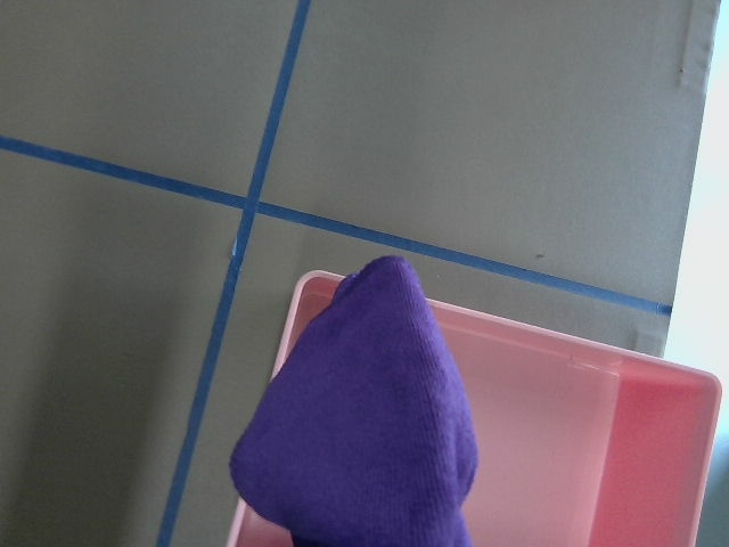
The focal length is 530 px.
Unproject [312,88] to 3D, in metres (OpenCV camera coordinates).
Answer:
(-0.046, -0.158, 0.454)

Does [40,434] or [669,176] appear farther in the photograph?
[669,176]

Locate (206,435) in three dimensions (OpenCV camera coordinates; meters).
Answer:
(-0.127, 0.131, 0.421)

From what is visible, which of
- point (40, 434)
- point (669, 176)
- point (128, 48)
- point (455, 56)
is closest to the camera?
point (40, 434)

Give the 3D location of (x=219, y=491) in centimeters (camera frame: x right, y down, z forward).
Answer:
(-11.7, 17.6, 42.0)

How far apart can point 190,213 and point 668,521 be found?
45.5 centimetres

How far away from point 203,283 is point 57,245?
113mm

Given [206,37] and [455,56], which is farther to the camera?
[455,56]

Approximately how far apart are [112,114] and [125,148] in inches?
1.16

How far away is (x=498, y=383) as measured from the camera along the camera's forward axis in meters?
0.466

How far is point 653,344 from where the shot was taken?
1.635ft

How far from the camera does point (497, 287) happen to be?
0.474 metres

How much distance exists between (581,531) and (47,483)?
44.7 cm

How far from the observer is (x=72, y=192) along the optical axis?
413 mm

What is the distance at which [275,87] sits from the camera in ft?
1.468

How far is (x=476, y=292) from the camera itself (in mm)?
470

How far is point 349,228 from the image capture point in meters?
0.452

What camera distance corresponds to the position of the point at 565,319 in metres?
0.484

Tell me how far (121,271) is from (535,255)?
356 mm

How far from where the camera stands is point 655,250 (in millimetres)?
505

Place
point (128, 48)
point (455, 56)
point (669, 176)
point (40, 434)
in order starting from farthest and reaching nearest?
1. point (669, 176)
2. point (455, 56)
3. point (128, 48)
4. point (40, 434)

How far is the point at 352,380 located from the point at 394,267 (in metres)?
0.052

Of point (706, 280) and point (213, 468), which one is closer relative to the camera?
point (213, 468)
